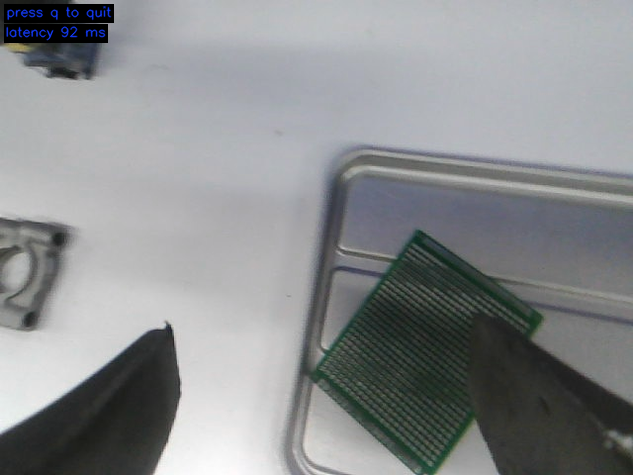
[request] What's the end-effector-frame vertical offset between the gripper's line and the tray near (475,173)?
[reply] 17 mm up
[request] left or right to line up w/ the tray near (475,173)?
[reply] right
